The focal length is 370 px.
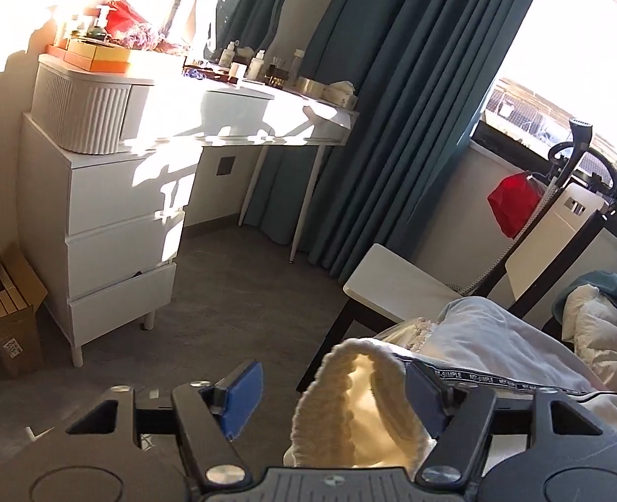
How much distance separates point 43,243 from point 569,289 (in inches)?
70.75

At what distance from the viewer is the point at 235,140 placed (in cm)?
101.6

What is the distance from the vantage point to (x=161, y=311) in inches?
50.08

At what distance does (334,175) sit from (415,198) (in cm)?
42.1

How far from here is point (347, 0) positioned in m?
1.496

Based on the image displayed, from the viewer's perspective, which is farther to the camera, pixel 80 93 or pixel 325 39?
pixel 325 39

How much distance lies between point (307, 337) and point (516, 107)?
55.59 inches

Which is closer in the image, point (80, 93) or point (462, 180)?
point (80, 93)

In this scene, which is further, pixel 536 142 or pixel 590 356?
pixel 536 142

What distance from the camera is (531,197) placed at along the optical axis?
122.7cm

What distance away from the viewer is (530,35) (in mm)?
1296

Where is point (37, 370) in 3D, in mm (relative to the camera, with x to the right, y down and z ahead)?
(-818, 330, 831)

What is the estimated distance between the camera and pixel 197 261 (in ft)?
5.247

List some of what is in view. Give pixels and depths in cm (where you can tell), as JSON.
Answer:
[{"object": "chair", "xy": [410, 291], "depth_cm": 112.0}, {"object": "waistband", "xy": [356, 409]}]

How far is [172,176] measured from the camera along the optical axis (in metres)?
0.877

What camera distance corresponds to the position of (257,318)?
144.0 cm

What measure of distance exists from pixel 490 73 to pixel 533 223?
2.229 feet

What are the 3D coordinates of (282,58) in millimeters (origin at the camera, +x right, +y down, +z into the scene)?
(-128, -860, 1493)
